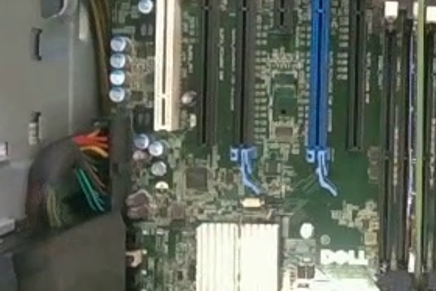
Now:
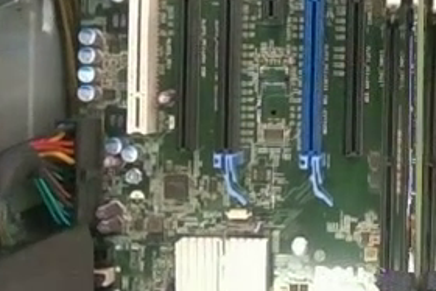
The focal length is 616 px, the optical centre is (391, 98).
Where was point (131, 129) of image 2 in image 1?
[158, 127]
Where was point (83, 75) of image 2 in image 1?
[114, 78]
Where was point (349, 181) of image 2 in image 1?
[351, 173]
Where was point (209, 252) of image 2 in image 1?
[226, 237]
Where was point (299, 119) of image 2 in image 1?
[307, 117]
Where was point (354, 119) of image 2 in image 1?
[355, 117]
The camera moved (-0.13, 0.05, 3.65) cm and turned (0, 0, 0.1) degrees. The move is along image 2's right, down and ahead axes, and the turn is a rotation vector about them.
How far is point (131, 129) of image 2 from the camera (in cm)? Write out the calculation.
Same point in image 1: (158, 127)
Lens distortion: small
With the camera's turn undone = (158, 127) rotated by (0, 0, -0.1) degrees = (158, 127)
Parallax in x = 158 - 131 = 27 px
Pixels from centre = 158 - 391 = -233 px
Depth = (focal length * move right - pixels from centre * move ahead) / parallax = (616 * (-0.13) - (-233) * 3.65) / 27 = (-80.08 - (-850.45)) / 27 = 770.37 / 27 = 28.5 cm
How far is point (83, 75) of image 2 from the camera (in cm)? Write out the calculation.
Same point in image 1: (114, 78)
Lens distortion: small
With the camera's turn undone = (114, 78) rotated by (0, 0, -0.1) degrees = (114, 78)
Parallax in x = 114 - 83 = 31 px
Pixels from centre = 114 - 391 = -277 px
Depth = (focal length * move right - pixels from centre * move ahead) / parallax = (616 * (-0.13) - (-277) * 3.65) / 31 = (-80.08 - (-1011.05)) / 31 = 930.97 / 31 = 30.0 cm
